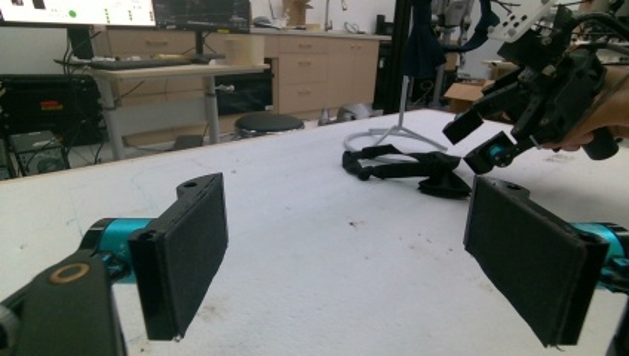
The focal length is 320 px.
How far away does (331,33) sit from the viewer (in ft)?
10.07

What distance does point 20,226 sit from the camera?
23.8 cm

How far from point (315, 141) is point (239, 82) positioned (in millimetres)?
2459

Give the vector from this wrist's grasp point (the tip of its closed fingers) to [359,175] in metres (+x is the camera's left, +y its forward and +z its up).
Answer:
(-0.037, 0.225, 0.010)

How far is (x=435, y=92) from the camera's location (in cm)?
357.5

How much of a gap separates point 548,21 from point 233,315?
0.33 metres

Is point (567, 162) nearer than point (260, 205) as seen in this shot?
No

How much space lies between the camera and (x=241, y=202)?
0.28 metres

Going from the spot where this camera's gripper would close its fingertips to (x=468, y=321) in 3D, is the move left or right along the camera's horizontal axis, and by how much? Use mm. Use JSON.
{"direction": "right", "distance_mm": 72}

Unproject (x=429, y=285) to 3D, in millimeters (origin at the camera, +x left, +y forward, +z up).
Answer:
(-69, 195, -65)

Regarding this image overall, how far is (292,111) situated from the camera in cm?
313.6

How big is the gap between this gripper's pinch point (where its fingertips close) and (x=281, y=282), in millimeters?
102

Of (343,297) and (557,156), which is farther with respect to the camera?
(557,156)

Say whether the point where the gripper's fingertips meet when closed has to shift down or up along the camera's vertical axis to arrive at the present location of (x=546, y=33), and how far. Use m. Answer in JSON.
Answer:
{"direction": "up", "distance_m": 0.128}

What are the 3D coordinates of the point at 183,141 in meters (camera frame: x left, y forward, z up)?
(0.962, 2.351, 0.266)

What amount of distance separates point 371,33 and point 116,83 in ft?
8.66

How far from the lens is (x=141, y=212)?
0.26 metres

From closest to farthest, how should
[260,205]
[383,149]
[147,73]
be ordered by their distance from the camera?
[260,205] < [383,149] < [147,73]

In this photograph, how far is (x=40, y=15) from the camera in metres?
1.22

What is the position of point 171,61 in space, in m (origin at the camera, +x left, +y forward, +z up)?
(0.659, 1.472, 0.535)

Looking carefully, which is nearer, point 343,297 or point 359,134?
point 343,297

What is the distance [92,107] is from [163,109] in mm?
806

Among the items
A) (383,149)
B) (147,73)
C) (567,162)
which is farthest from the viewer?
(147,73)

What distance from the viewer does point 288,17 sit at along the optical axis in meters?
2.96

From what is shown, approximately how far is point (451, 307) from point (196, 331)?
13.7cm

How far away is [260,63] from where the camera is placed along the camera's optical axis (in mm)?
1688

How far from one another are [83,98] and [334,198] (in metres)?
2.51
